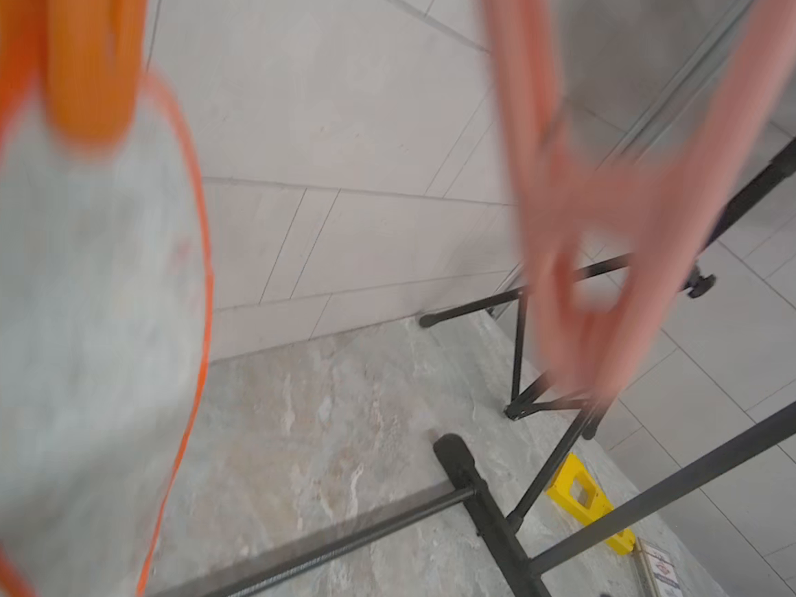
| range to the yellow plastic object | 63.1 cm |
